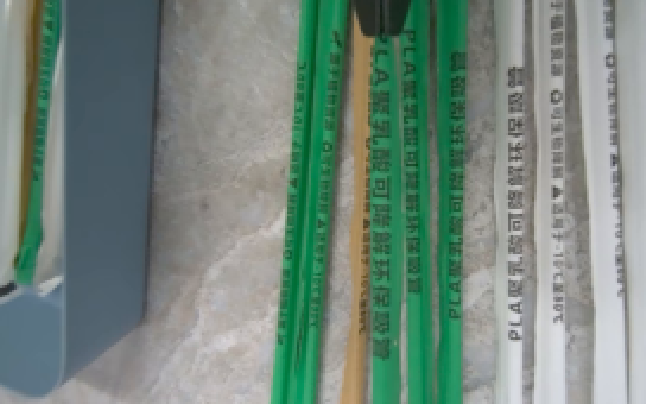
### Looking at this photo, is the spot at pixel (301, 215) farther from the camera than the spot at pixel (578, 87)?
yes

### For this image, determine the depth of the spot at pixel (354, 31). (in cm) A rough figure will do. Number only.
13

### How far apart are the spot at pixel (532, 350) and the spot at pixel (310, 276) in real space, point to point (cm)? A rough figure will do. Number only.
9

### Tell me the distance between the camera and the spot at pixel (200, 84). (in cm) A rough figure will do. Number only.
16

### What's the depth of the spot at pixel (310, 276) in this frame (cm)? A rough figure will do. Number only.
15

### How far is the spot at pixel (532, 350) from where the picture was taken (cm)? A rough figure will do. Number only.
11

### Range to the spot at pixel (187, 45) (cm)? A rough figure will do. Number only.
16

